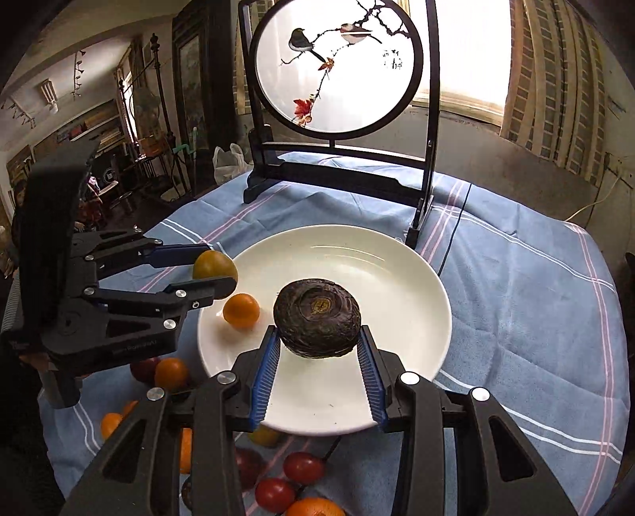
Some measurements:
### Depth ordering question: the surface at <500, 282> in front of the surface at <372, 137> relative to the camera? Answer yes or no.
yes

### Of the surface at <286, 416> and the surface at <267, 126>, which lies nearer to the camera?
surface at <286, 416>

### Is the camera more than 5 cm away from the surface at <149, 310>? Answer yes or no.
yes

